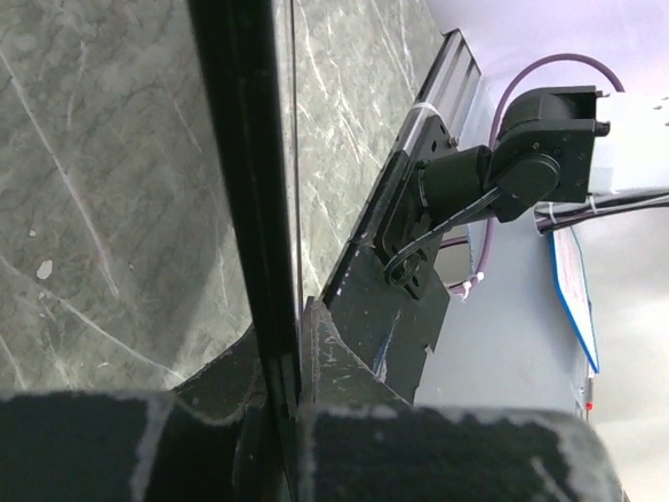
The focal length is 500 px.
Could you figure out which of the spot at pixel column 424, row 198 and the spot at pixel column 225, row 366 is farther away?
The spot at pixel column 424, row 198.
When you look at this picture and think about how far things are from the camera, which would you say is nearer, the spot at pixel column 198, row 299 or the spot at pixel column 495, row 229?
The spot at pixel column 198, row 299.
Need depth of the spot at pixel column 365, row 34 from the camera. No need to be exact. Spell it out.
Forty-four centimetres.
